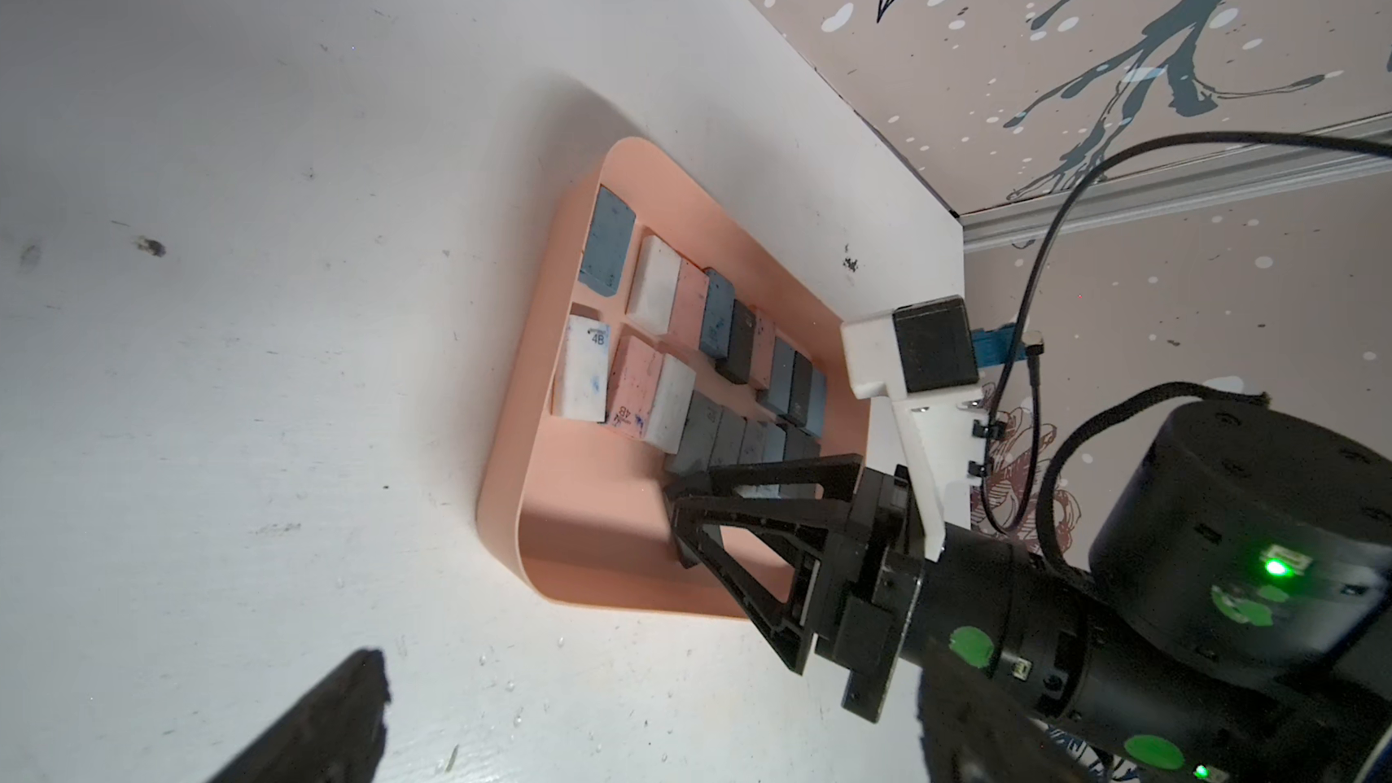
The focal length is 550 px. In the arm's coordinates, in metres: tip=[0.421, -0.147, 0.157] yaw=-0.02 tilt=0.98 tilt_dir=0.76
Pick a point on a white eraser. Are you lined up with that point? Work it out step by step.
White eraser: at (584, 354)
Going straight down, the gripper lands at: (356, 563)
Gap right in the picture ≈ 0.086 m
Gap up in the picture ≈ 0.077 m
Picture right, in the arm's axes = (cos(yaw), sin(yaw)) = (cos(-0.02), sin(-0.02)) = (1.000, -0.020)
Picture up, in the arm's axes = (-sin(yaw), cos(yaw)) = (0.020, 1.000)
Move = gap right × picture right + gap up × picture up = 0.086 × (1.000, -0.020) + 0.077 × (0.020, 1.000) = (0.088, 0.075) m
Target = tip + move = (0.421, -0.147) + (0.088, 0.075) = (0.509, -0.072) m
Distance to move = √(0.088² + 0.075²) = 0.116 m
Lined up (within 0.02 m)? 0.116 ≥ 0.02, so no
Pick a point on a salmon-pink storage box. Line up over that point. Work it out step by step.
Salmon-pink storage box: at (573, 520)
Going straight down, the gripper lands at: (356, 563)
Gap right in the picture ≈ 0.092 m
Gap up in the picture ≈ 0.006 m
Picture right, in the arm's axes = (cos(yaw), sin(yaw)) = (cos(-0.02), sin(-0.02)) = (1.000, -0.020)
Picture up, in the arm's axes = (-sin(yaw), cos(yaw)) = (0.020, 1.000)
Move = gap right × picture right + gap up × picture up = 0.092 × (1.000, -0.020) + 0.006 × (0.020, 1.000) = (0.092, 0.004) m
Target = tip + move = (0.421, -0.147) + (0.092, 0.004) = (0.513, -0.143) m
Distance to move = √(0.092² + 0.004²) = 0.092 m
Lined up before the move (within 0.02 m)? 0.092 ≥ 0.02, so no
